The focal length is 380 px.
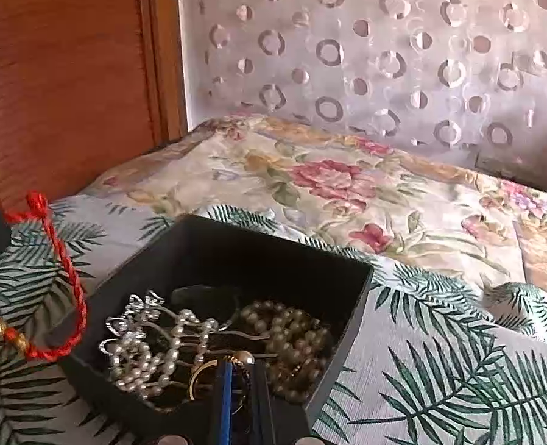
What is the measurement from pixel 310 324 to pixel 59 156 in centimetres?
98.6

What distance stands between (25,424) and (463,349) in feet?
0.92

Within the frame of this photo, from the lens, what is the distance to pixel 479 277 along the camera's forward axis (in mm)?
715

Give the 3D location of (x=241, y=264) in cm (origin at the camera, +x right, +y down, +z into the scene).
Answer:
(-2.0, 2.6, 23.4)

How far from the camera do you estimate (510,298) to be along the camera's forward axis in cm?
59.6

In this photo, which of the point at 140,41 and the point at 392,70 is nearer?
the point at 140,41

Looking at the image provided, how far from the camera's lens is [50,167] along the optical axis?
90.7 centimetres

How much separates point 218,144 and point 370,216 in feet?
1.84

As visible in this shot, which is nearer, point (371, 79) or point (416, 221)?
point (416, 221)

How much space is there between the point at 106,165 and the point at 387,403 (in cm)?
115.0

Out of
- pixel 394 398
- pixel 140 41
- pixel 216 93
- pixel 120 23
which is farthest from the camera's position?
pixel 216 93

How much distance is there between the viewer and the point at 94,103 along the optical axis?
101.1cm

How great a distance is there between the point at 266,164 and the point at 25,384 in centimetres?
100.4

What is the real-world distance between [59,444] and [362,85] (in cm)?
199.8

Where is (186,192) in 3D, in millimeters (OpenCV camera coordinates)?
(-216, -77, 926)

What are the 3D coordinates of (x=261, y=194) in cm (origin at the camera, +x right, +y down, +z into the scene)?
(-3.0, -7.2, 96.8)

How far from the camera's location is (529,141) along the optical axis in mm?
1592

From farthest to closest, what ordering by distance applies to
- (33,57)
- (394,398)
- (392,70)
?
(392,70) → (33,57) → (394,398)

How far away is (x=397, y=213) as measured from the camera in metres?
0.93

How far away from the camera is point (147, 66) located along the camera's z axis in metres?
1.18

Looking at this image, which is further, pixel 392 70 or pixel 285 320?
pixel 392 70

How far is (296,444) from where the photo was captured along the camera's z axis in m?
0.07

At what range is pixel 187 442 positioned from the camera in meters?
0.07
